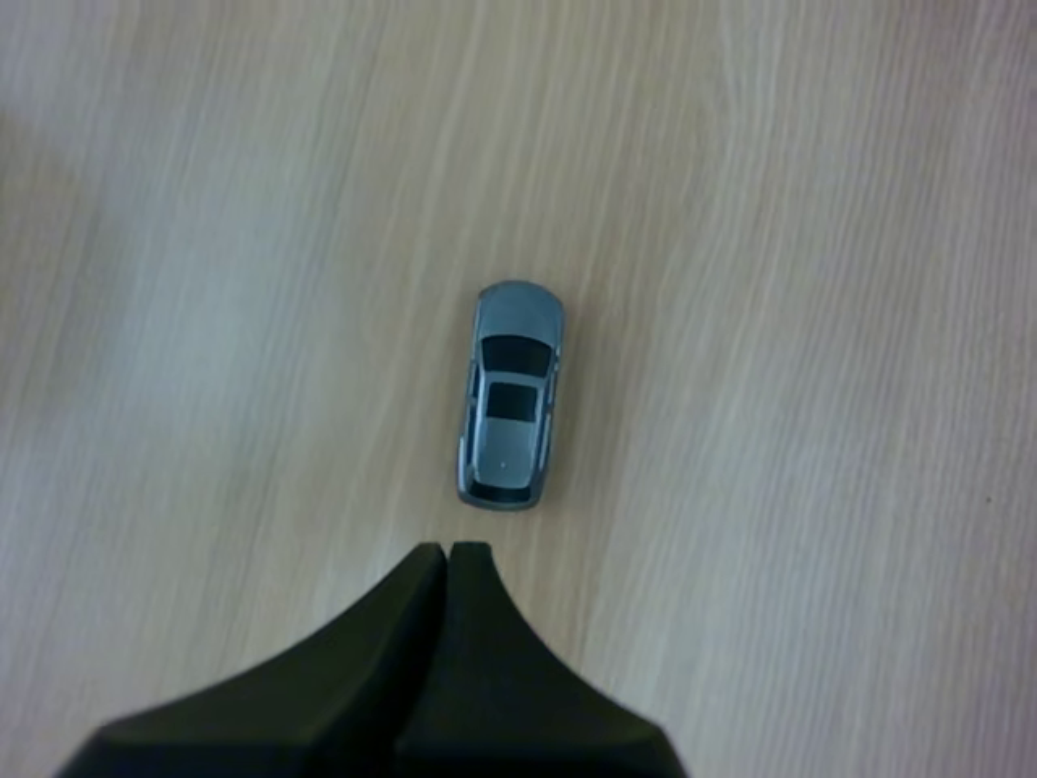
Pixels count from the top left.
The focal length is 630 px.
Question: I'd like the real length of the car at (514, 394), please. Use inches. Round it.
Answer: 3 inches

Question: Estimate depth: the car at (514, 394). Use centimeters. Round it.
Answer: 18 centimeters

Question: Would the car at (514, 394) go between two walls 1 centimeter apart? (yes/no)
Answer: No

